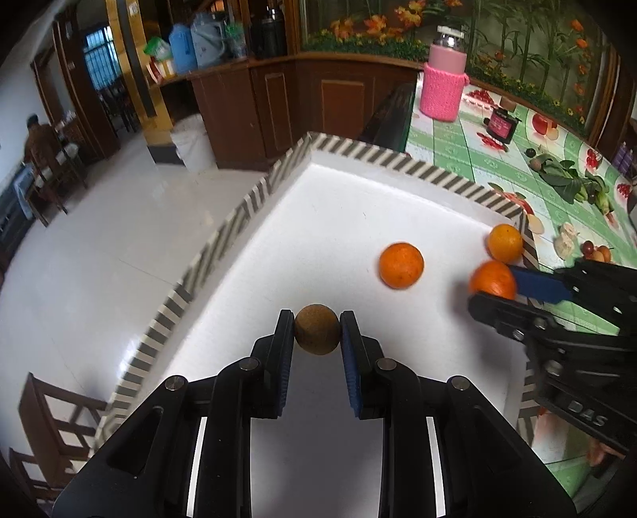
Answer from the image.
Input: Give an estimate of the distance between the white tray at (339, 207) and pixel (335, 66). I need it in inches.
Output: about 46.4 inches
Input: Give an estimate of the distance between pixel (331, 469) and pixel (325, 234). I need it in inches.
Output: about 6.3 inches
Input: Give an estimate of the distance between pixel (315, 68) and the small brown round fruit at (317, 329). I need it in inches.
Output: about 52.2 inches
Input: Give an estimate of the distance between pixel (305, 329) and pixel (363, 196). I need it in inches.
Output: about 5.6 inches
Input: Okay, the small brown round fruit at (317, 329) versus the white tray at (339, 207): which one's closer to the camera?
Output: the small brown round fruit
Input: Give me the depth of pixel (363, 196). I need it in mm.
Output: about 211 millimetres
